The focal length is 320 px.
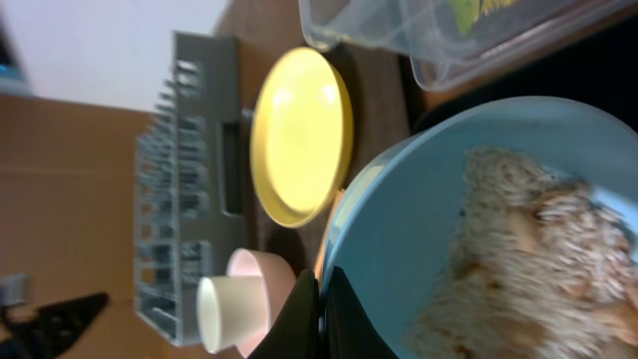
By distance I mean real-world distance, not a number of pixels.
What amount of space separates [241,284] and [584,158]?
1.042 ft

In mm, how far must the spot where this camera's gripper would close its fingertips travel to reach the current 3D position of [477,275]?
64

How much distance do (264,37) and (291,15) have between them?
77 millimetres

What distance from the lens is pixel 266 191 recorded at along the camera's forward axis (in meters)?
0.40

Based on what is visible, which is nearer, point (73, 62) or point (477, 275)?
point (477, 275)

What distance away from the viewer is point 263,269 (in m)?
0.34

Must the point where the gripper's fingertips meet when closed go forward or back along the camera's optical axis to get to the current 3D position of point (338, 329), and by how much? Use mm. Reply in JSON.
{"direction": "back", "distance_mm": 33}

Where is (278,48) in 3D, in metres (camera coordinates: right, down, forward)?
(-0.049, -0.169, 0.421)

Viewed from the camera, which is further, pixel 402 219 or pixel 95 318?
pixel 95 318

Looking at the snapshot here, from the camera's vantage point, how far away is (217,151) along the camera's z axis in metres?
0.49

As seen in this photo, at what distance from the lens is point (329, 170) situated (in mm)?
311

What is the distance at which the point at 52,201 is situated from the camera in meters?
0.87

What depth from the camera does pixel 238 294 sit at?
1.093 feet

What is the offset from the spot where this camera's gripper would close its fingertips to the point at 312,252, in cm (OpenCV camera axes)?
(-0.3, 4.3, 24.2)

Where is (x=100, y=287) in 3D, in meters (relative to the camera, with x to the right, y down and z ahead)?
(-0.595, 0.303, 0.884)

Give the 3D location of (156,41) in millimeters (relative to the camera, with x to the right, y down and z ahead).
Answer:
(-344, -293, 690)

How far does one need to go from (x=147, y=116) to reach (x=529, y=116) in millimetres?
1108

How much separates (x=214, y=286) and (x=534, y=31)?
32.8cm

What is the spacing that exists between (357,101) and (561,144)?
0.640 ft

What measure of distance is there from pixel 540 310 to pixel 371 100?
0.20 metres

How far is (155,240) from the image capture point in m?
0.81

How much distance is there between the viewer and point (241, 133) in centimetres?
50.8

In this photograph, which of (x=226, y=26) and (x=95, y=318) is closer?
(x=95, y=318)

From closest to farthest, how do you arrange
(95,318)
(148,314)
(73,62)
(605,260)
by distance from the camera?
(605,260) < (95,318) < (148,314) < (73,62)

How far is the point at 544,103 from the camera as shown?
9.3 centimetres

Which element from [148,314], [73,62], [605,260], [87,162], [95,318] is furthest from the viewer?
[87,162]

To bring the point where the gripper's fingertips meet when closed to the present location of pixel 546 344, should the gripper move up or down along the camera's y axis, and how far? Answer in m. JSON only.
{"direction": "down", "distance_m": 0.023}
